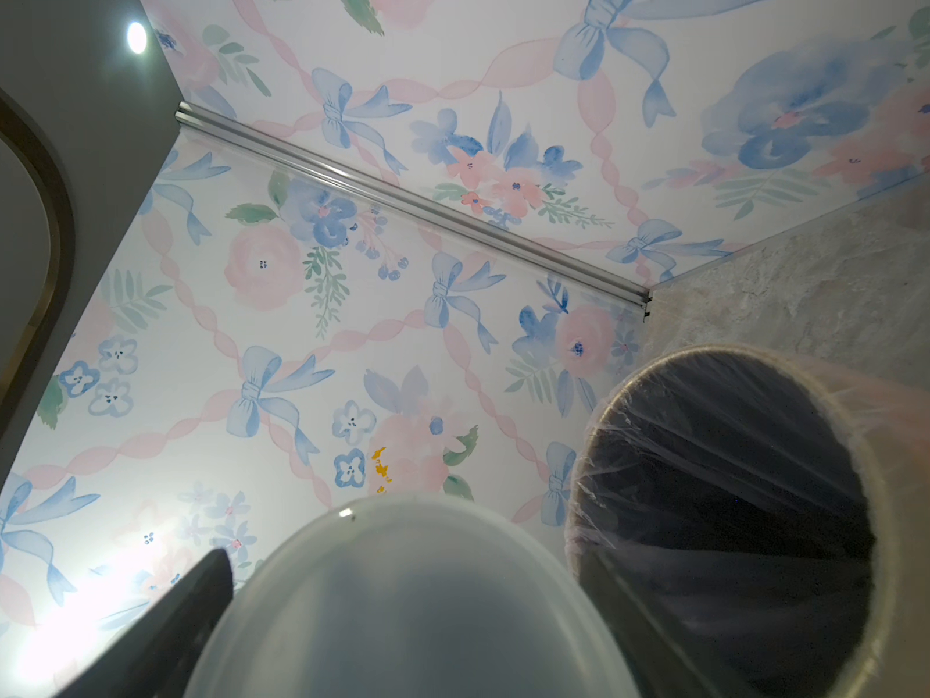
how far left-right is the plastic-lined bin located at x=787, y=488 relative to the hand
(in centimeters) Tell me briefly. Answer: For the plastic-lined bin located at x=787, y=488: 29.6 centimeters right.
How far forward of the tool tip is the plastic-lined bin located at x=787, y=488, along the tool axis (centimeters)? Tell me briefly. Answer: Still 17.4 centimeters.
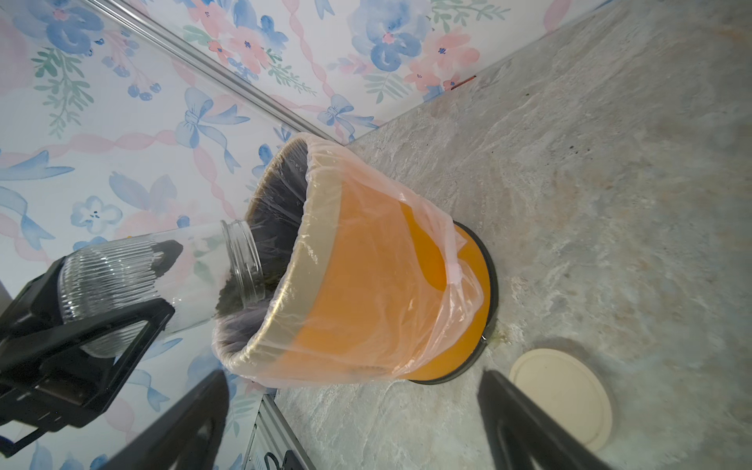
how far left-right is the beige lid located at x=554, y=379 relative to the hand
(in centimeters) Tell me briefly. Answer: For the beige lid: 18.9 centimeters right.
How far forward of the tool tip is the beige lid, along the tool axis (centimeters)? Tell me briefly. Answer: Still 11.0 centimeters.
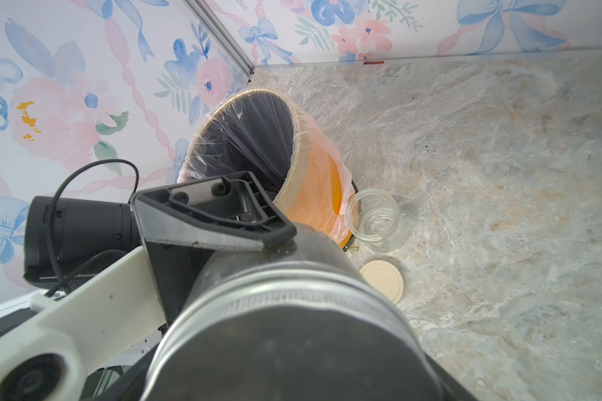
how far left-right is the beige lid relative to the hand
(in centimeters) Tell me briefly. Answer: For the beige lid: 16.7 centimeters right.
How far forward of the tool tip is the beige lid, along the tool axis (centimeters)? Tell me briefly. Answer: Still 30.1 centimeters.
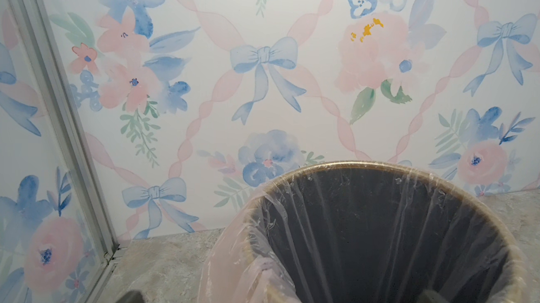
how far left-right is the plastic-lined bin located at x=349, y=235 relative to the hand
(in centimeters) Tell me briefly. Answer: For the plastic-lined bin: 7.7 centimeters right.
How far forward of the tool tip is the plastic-lined bin, along the tool axis (centimeters)? Tell me briefly. Answer: Still 19.9 centimeters.
